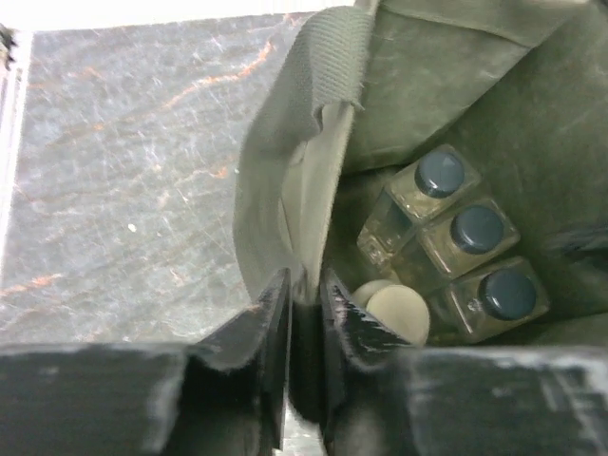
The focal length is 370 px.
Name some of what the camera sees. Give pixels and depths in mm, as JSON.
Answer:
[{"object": "cream jar", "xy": [400, 315], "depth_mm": 267}]

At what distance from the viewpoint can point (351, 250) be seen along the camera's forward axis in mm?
412

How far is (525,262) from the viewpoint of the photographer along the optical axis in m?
0.28

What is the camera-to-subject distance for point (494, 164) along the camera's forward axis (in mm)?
300

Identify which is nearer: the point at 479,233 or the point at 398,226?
the point at 479,233

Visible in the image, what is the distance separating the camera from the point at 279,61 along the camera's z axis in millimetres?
536

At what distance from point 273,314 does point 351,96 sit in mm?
78

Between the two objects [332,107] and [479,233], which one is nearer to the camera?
[332,107]

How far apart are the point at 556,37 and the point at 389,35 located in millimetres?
112

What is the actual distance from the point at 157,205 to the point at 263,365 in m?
0.43

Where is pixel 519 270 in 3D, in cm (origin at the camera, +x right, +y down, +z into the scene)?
(15.2, 3.1, 26.8)

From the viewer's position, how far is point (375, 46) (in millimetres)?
220

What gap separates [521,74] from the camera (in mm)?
266

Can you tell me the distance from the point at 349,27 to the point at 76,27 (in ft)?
1.95

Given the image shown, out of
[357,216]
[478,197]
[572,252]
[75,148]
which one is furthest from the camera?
[75,148]

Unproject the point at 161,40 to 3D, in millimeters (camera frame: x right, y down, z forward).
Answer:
(-218, -275, 541)

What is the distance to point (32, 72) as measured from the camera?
51.5 cm

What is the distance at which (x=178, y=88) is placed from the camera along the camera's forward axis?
0.51 m
